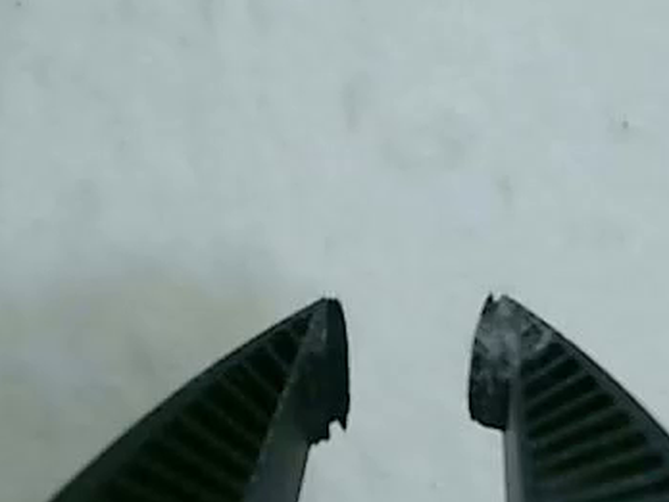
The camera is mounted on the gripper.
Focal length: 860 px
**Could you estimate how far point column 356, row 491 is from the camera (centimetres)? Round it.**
17 centimetres

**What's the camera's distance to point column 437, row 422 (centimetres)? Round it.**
18 centimetres

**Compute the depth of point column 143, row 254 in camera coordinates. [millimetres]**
167 millimetres

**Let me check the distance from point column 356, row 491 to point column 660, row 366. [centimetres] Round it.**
8 centimetres

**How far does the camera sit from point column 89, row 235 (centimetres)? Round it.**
16 centimetres

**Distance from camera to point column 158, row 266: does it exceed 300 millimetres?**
No

